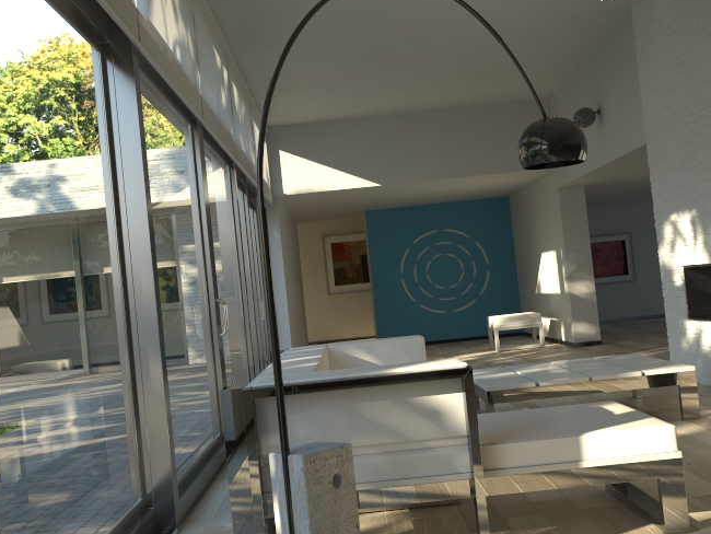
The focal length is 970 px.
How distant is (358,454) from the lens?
10.9 ft

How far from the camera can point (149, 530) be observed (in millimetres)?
3973

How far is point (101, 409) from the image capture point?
358 centimetres

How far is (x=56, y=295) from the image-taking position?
316cm

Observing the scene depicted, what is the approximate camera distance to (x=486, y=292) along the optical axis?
1526 centimetres

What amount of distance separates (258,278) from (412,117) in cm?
272

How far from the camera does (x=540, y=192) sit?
42.3 ft

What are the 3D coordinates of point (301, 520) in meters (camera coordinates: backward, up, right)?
(-2.80, -0.73, -0.16)

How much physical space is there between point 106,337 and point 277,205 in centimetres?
813

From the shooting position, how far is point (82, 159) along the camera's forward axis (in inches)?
144

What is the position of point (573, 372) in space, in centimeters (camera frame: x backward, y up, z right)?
(-597, -65, 134)

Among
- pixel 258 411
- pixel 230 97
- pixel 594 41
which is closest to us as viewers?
pixel 258 411

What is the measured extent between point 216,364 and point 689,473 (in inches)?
113

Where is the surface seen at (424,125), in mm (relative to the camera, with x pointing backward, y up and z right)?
(-11867, 1734, 849)

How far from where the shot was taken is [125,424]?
3.92 metres

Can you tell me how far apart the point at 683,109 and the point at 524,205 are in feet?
23.4

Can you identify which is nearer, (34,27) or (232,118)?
(34,27)

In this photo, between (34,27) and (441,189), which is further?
(441,189)

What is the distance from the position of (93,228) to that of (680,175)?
4.88m

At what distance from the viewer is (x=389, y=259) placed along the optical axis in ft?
50.1

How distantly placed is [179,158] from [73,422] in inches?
98.0

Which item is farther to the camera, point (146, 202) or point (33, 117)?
point (146, 202)

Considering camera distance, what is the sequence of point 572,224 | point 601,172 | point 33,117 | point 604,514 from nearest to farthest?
point 33,117, point 604,514, point 601,172, point 572,224
